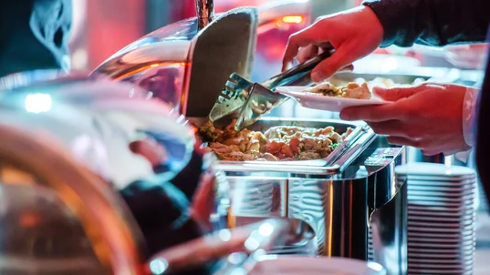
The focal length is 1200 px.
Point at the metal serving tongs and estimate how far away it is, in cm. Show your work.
Location: (260, 93)
Edges: (209, 117), (332, 52)
Span in the image = sqrt((332 - 209)**2 + (117 - 52)**2) = 139 px
Physical span ~ 28.1 cm
Distance from the camera = focal length * physical span / span in the image = 1200 * 28.1 / 139 = 242.6 cm
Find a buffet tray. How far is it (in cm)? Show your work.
Location: (305, 167)
Edges: (190, 121), (374, 137)
Span in the image = sqrt((374 - 190)**2 + (137 - 121)**2) = 185 px
Physical span ~ 34.2 cm
Distance from the camera = focal length * physical span / span in the image = 1200 * 34.2 / 185 = 221.8 cm
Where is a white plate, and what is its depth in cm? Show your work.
Location: (325, 100)
Edges: (276, 90), (390, 102)
Span in the image = sqrt((390 - 276)**2 + (102 - 90)**2) = 115 px
Physical span ~ 21.4 cm
Distance from the camera = focal length * physical span / span in the image = 1200 * 21.4 / 115 = 223.3 cm
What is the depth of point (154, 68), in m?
2.181
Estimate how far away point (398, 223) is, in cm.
246.6
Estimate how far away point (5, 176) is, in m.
1.436
